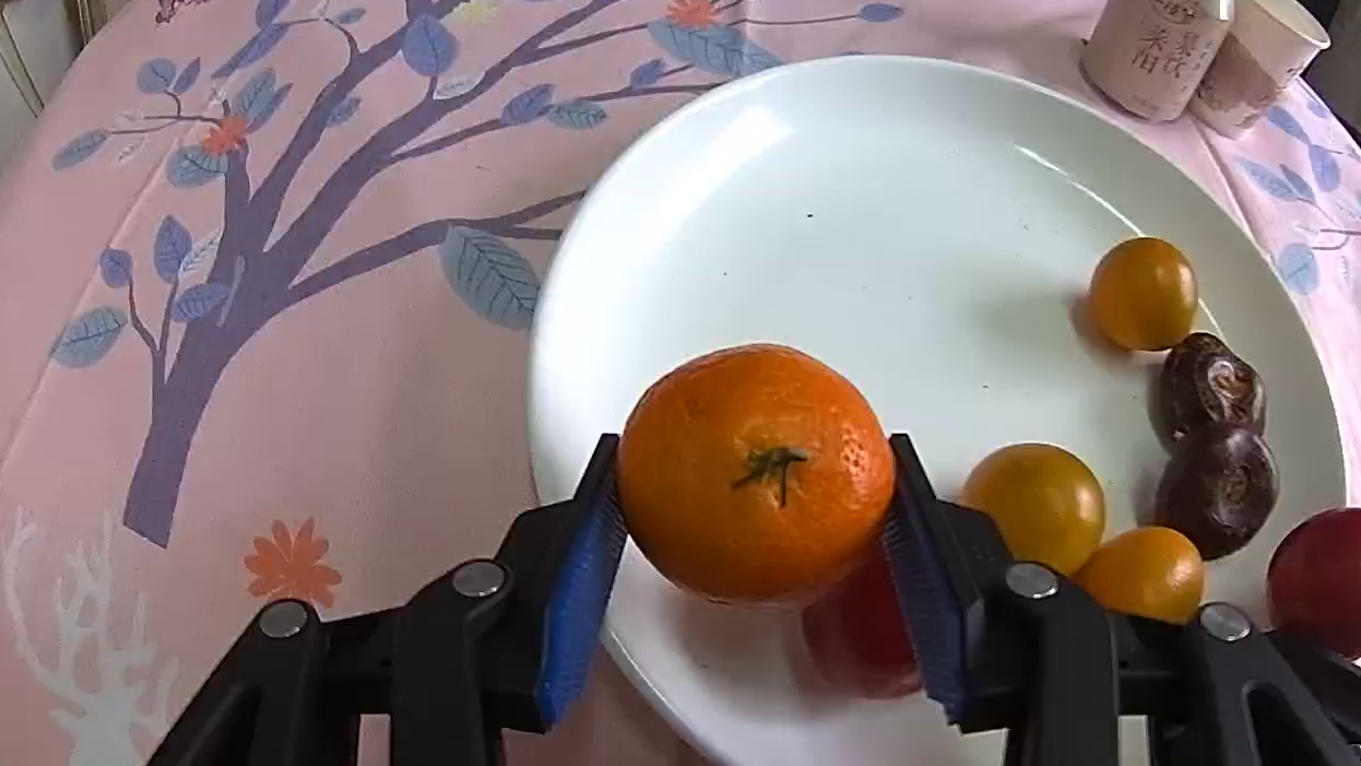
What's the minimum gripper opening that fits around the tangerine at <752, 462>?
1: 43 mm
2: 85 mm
1
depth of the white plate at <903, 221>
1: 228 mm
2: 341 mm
1
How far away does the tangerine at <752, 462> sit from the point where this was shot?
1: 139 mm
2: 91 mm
2
